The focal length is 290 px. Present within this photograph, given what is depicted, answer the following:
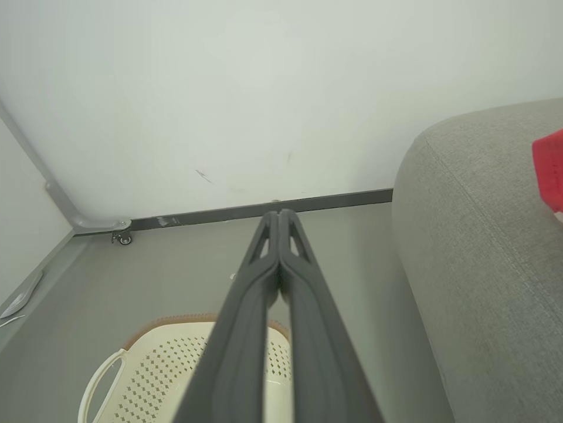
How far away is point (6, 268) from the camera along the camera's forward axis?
0.678 metres

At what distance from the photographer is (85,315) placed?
2.297ft

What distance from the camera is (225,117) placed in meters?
0.695

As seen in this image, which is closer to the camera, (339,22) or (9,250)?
(339,22)

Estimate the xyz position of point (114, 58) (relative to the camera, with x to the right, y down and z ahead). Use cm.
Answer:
(-38.1, -34.9, 62.3)

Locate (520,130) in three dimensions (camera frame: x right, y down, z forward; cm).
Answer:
(28.3, -9.6, 35.1)

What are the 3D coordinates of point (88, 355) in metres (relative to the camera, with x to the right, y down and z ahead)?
(-0.428, 0.321, 0.608)

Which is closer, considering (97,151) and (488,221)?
(488,221)

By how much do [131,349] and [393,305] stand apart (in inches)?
18.88

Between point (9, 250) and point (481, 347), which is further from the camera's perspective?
point (9, 250)

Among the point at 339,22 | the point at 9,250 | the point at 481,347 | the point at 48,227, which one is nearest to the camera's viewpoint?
the point at 481,347

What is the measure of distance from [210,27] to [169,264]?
1.942ft

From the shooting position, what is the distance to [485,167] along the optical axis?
32.7 centimetres

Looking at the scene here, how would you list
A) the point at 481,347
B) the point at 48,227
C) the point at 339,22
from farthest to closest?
1. the point at 48,227
2. the point at 339,22
3. the point at 481,347

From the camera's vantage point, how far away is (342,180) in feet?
2.587

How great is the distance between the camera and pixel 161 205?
2.893 feet

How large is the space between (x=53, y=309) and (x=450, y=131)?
99.2 centimetres

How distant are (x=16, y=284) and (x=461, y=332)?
3.170 feet

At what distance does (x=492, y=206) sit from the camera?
292mm

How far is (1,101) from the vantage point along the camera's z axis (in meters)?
0.693

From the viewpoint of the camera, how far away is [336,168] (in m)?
0.766

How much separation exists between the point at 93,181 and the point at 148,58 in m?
0.431

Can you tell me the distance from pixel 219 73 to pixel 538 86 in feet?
2.222
